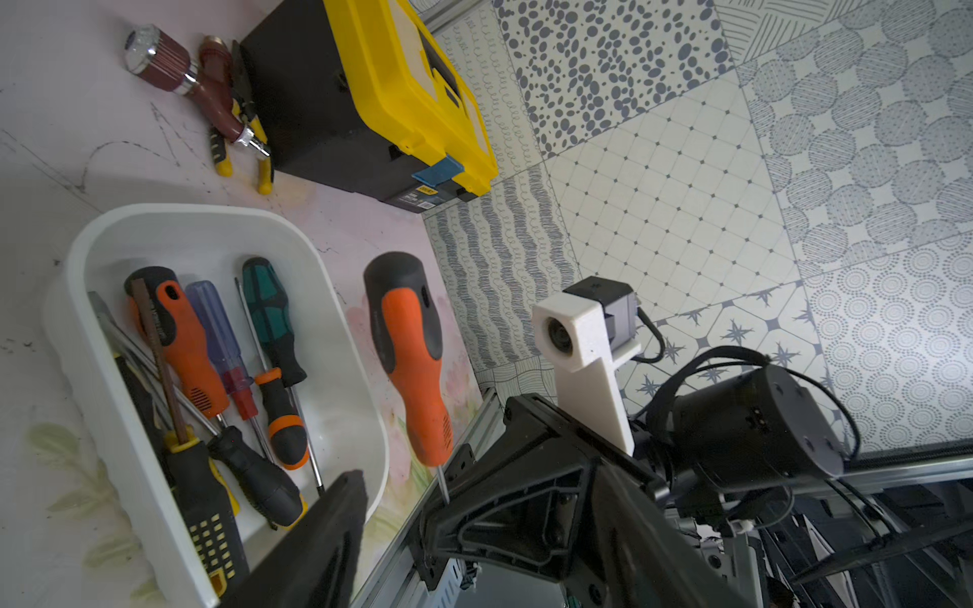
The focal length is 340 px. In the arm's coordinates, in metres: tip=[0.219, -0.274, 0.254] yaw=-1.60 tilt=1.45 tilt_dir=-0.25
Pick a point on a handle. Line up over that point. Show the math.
Handle: pixel (407, 332)
Where the gripper would land: (64, 590)
Offset right in the picture ≈ -0.024 m, ignoring height (the point only appears right of the landing spot because of the viewpoint)
Offset up in the picture ≈ 0.043 m
Picture right, in the arm's axes = (cos(yaw), sin(yaw)) = (cos(-1.60), sin(-1.60)) = (-0.029, -1.000)
Picture up, in the arm's axes = (-sin(yaw), cos(yaw)) = (1.000, -0.029)
Move = offset right · picture right + offset up · picture up = -0.024 · (-0.029, -1.000) + 0.043 · (1.000, -0.029) = (0.044, 0.023) m
Target = tip + move = (0.219, -0.274) + (0.044, 0.023) = (0.263, -0.251) m
Length of the move = √(0.044² + 0.023²) = 0.050 m
Already lined up (within 0.02 m)? 0.050 ≥ 0.02, so no
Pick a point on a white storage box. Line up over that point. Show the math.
White storage box: pixel (200, 239)
Where the gripper would land: (64, 590)
Offset right in the picture ≈ -0.069 m, ignoring height (the point only appears right of the landing spot because of the viewpoint)
Offset up in the picture ≈ 0.183 m
Picture right, in the arm's axes = (cos(yaw), sin(yaw)) = (cos(-1.60), sin(-1.60)) = (-0.029, -1.000)
Picture up, in the arm's axes = (-sin(yaw), cos(yaw)) = (1.000, -0.029)
Move = offset right · picture right + offset up · picture up = -0.069 · (-0.029, -1.000) + 0.183 · (1.000, -0.029) = (0.185, 0.064) m
Target = tip + move = (0.219, -0.274) + (0.185, 0.064) = (0.404, -0.210) m
Length of the move = √(0.185² + 0.064²) = 0.196 m
Already lined up (within 0.02 m)? 0.196 ≥ 0.02, so no
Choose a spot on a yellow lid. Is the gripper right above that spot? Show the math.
Yellow lid: pixel (417, 106)
Where the gripper would land: (64, 590)
Offset right in the picture ≈ -0.039 m, ignoring height (the point only appears right of the landing spot because of the viewpoint)
Offset up in the picture ≈ 0.341 m
Picture right, in the arm's axes = (cos(yaw), sin(yaw)) = (cos(-1.60), sin(-1.60)) = (-0.029, -1.000)
Picture up, in the arm's axes = (-sin(yaw), cos(yaw)) = (1.000, -0.029)
Move = offset right · picture right + offset up · picture up = -0.039 · (-0.029, -1.000) + 0.341 · (1.000, -0.029) = (0.342, 0.029) m
Target = tip + move = (0.219, -0.274) + (0.342, 0.029) = (0.561, -0.245) m
Length of the move = √(0.342² + 0.029²) = 0.343 m
Lined up (within 0.02 m)? 0.343 ≥ 0.02, so no
